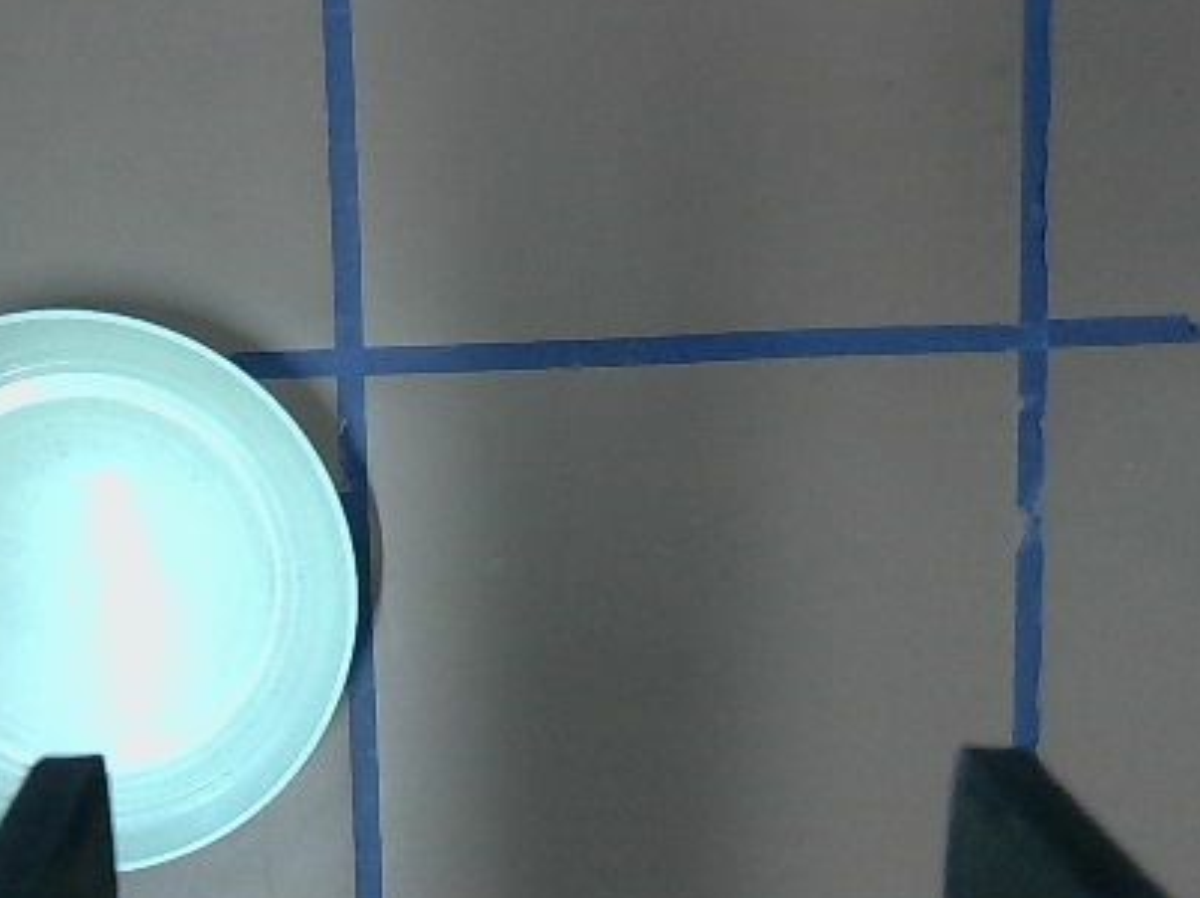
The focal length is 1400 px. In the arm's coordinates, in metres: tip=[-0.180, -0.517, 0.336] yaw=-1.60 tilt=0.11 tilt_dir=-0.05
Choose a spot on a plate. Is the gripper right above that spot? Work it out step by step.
Plate: at (70, 589)
Going straight down, the gripper lands at: (480, 477)
Gap right in the picture ~ -0.148 m
Gap up in the picture ~ -0.037 m
Picture right, in the arm's axes = (cos(yaw), sin(yaw)) = (cos(-1.60), sin(-1.60)) = (-0.029, -1.000)
Picture up, in the arm's axes = (-sin(yaw), cos(yaw)) = (1.000, -0.029)
Move = gap right * picture right + gap up * picture up = -0.148 * (-0.029, -1.000) + (-0.037) * (1.000, -0.029) = (-0.033, 0.149) m
New position = tip + move = (-0.180, -0.517) + (-0.033, 0.149) = (-0.213, -0.368) m
Distance to move = sqrt((-0.033)**2 + 0.149**2) = 0.153 m
Lined up (within 0.02 m)? 0.153 >= 0.02, so no
